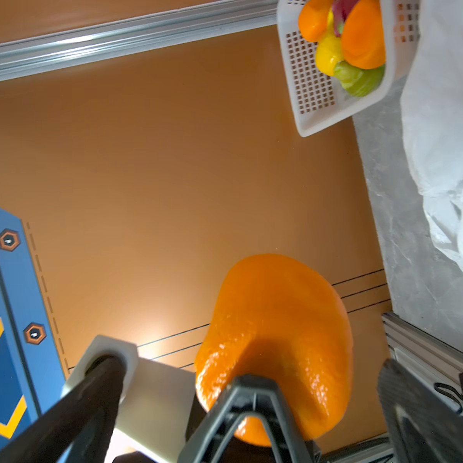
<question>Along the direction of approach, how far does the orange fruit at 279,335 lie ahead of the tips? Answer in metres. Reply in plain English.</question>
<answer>Roughly 0.006 m.</answer>
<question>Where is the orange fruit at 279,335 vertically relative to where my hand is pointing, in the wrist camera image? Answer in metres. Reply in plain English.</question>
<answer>0.011 m up.</answer>
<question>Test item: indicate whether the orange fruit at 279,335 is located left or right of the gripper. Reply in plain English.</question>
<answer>The answer is right.</answer>
